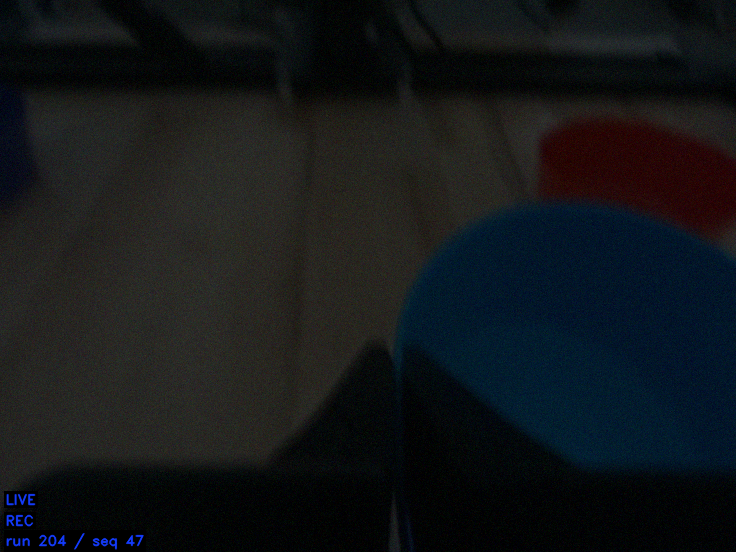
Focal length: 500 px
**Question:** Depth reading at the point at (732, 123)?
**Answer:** 44.4cm

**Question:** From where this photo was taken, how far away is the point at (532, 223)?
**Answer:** 13.3cm

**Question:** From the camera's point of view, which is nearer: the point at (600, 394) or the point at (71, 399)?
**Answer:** the point at (600, 394)

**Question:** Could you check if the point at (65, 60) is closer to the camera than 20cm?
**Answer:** no

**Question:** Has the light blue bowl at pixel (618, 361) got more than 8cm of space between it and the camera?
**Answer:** yes

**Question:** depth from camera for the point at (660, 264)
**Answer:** 13.7cm

